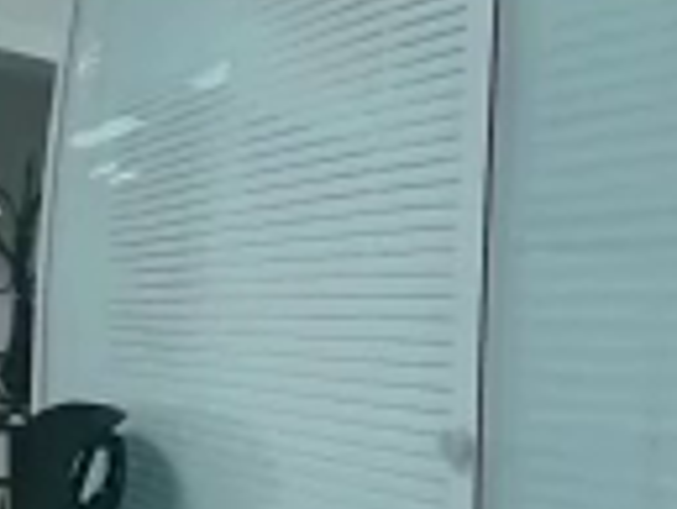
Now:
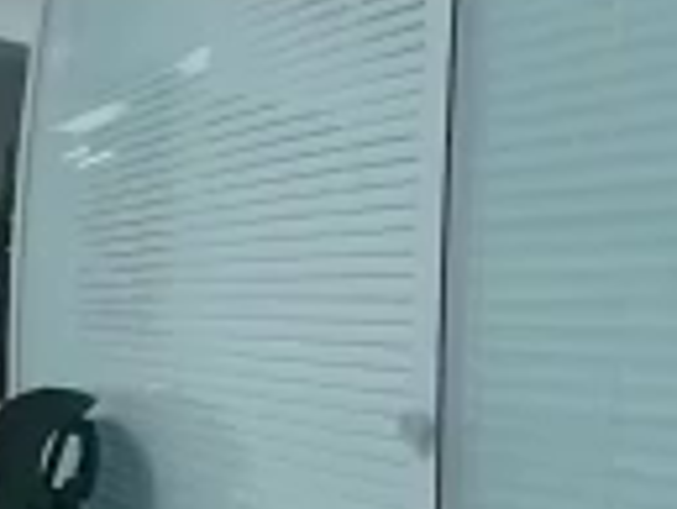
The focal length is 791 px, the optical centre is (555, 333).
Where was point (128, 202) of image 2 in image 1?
[157, 218]
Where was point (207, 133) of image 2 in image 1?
[238, 152]
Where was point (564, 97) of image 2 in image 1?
[596, 121]
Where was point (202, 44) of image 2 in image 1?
[225, 60]
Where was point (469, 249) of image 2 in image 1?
[502, 269]
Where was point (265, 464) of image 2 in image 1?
[295, 478]
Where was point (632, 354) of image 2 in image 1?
[664, 373]
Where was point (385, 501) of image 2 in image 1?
out of view
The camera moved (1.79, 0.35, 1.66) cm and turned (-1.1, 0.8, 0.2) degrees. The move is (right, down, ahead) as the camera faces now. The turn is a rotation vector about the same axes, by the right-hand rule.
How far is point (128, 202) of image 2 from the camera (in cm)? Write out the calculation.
Match in image 1: (157, 218)
Lens distortion: too large to triangulate
Depth ≈ 104.6 cm
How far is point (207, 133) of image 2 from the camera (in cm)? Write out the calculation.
Match in image 1: (238, 152)
Lens distortion: too large to triangulate
Depth ≈ 93.1 cm
